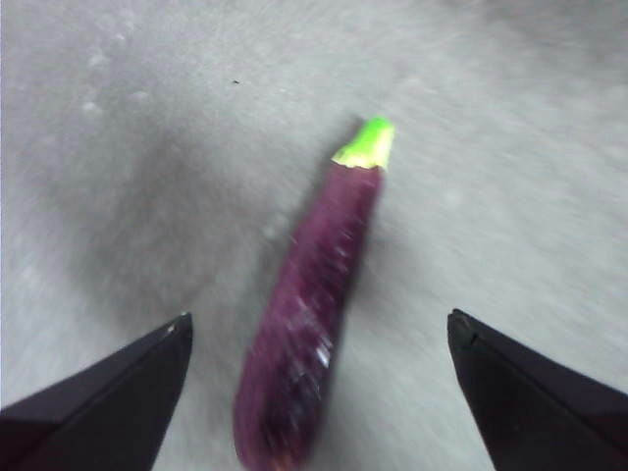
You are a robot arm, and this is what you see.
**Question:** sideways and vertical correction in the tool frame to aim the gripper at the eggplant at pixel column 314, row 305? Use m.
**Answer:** Move 0.003 meters to the left and 0.031 meters down.

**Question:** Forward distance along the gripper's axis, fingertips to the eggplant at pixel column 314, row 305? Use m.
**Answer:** The eggplant at pixel column 314, row 305 is 0.068 meters ahead.

